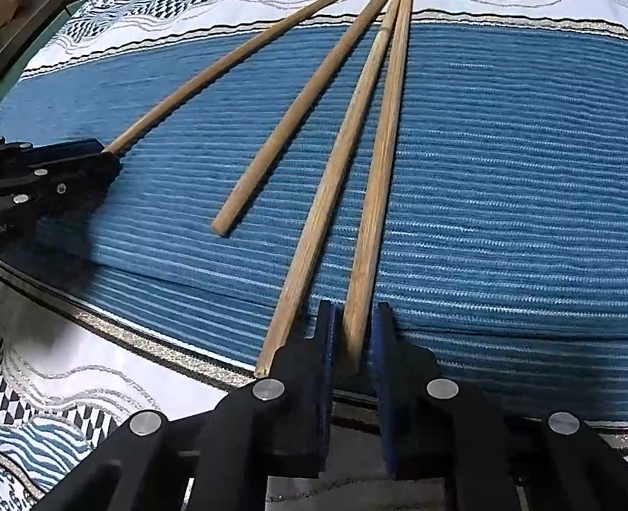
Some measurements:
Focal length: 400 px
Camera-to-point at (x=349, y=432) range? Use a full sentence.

The photo places the point at (x=349, y=432) at a depth of 11.8 centimetres.

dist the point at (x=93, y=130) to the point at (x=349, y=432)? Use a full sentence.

The direct distance between the point at (x=93, y=130) and the point at (x=349, y=432) works out to 23.0 centimetres.

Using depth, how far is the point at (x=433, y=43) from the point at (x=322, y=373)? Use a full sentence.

Going straight from the point at (x=433, y=43) to the point at (x=322, y=373) covers 16.5 centimetres.

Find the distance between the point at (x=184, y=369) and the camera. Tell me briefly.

The depth at the point at (x=184, y=369) is 14.2 centimetres.

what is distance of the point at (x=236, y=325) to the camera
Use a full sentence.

The z-distance from the camera to the point at (x=236, y=325) is 14.2 centimetres.

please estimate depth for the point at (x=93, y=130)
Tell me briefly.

The point at (x=93, y=130) sits 22.2 centimetres from the camera.

